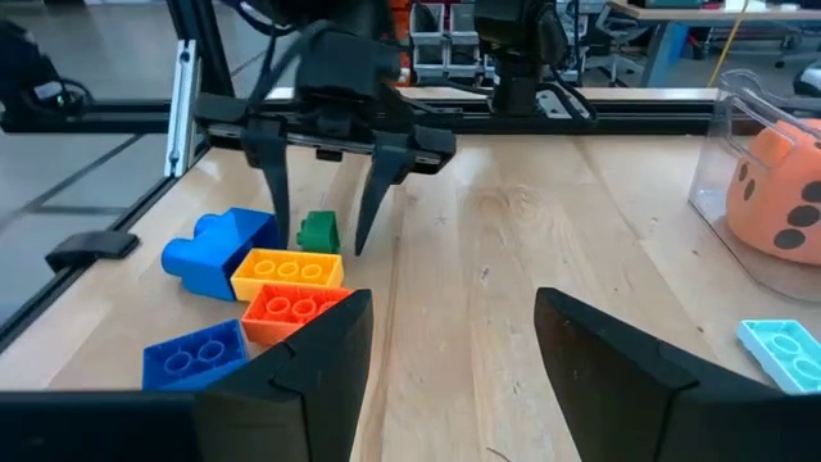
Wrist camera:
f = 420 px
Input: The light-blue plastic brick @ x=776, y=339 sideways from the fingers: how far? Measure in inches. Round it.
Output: Roughly 8 in right.
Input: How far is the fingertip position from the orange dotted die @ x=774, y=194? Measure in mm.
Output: My estimate: 296 mm.
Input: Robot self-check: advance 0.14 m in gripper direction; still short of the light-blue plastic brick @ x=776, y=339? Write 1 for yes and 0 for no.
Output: 0
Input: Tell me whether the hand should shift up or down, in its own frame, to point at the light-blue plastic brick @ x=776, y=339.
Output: Move down.
